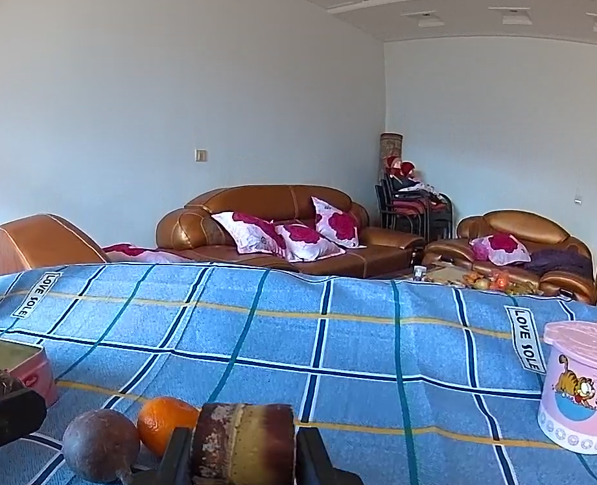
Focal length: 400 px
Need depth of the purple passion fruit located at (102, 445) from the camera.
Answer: Close to 17.9cm.
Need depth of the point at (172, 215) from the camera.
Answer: Close to 260.9cm.
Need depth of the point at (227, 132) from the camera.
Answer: Close to 302.4cm.
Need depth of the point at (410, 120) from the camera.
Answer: Close to 437.0cm.
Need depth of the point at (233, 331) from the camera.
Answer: Close to 39.4cm.
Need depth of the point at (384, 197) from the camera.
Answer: Close to 410.2cm.
